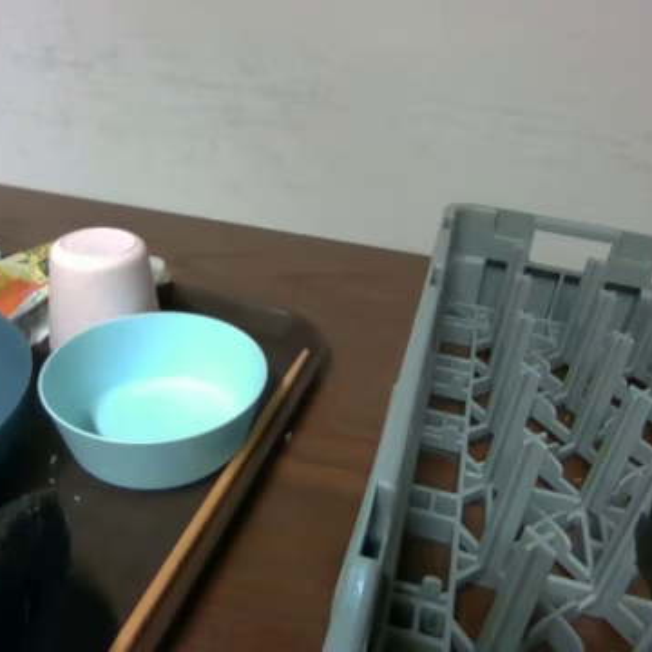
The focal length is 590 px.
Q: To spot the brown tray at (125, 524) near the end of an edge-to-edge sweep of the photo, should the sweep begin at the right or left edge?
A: Right
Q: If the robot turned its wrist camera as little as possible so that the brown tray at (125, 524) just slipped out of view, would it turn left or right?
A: Right
